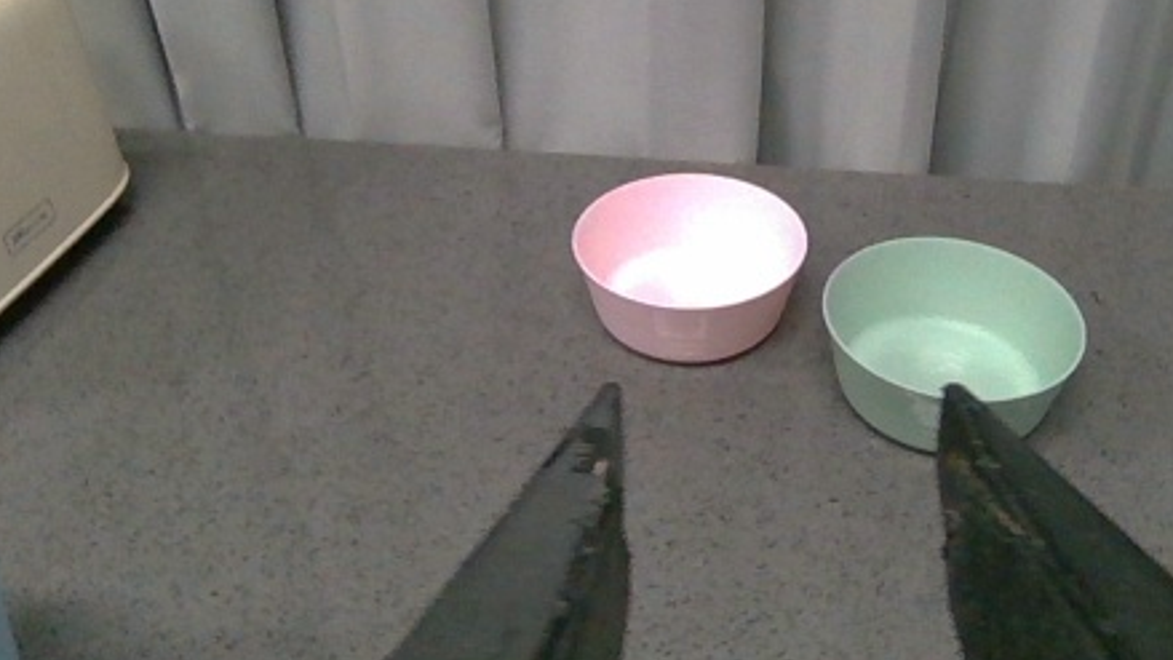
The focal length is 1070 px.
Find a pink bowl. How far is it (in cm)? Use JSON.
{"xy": [685, 255], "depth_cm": 59.6}
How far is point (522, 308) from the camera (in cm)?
56.7
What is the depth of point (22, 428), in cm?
49.2
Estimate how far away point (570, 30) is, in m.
0.677
